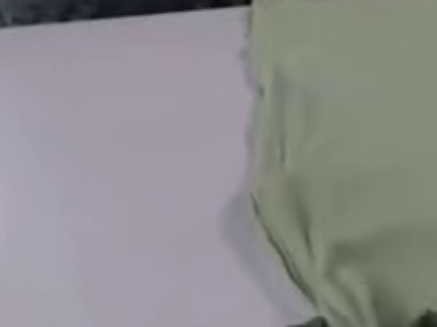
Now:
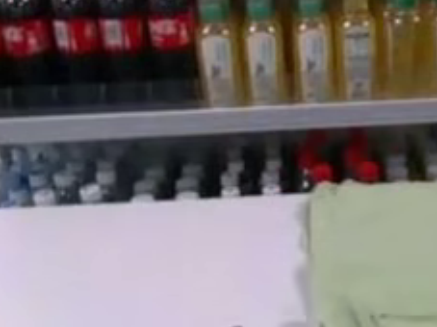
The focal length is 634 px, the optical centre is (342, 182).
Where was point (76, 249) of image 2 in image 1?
[67, 52]
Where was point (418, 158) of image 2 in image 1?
hidden
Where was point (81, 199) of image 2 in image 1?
hidden
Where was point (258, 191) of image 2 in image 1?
hidden
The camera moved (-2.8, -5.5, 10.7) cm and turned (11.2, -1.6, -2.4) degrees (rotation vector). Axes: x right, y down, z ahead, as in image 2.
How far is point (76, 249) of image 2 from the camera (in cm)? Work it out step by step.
In image 1: (67, 52)
Lens distortion: small
With the camera's turn undone = (67, 52) rotated by (-11.2, 1.6, 2.4) degrees = (96, 168)
Shift in y = 168 - 249 = -81 px
Pixels from centre = 168 - 182 = -14 px
Depth = (focal length × move down - pixels from centre × move ahead) / shift = (634 × (-5.5) - (-14) × 10.7) / (-81) = (-3487 - (-149.8)) / (-81) = -3337.2 / (-81) = 41.2 cm
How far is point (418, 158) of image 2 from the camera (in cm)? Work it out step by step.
In image 1: hidden, so can't triangulate
Estimated depth ≈ 120.4 cm
